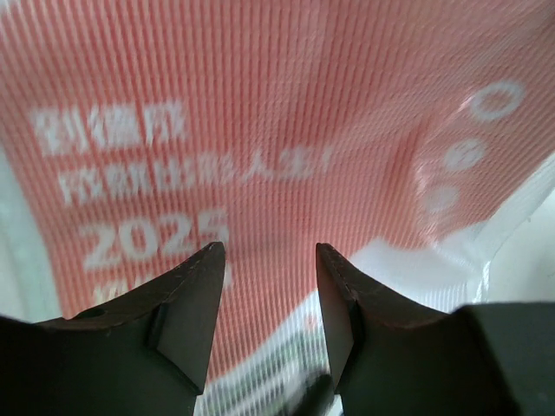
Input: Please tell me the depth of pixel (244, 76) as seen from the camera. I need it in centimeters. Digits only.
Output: 13.8
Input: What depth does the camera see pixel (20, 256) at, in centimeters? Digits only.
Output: 12.9
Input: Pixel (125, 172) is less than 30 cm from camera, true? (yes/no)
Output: Yes.
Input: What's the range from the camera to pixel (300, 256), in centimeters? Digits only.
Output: 17.0
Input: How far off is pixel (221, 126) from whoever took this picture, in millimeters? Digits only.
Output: 142
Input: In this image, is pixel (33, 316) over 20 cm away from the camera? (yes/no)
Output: No.
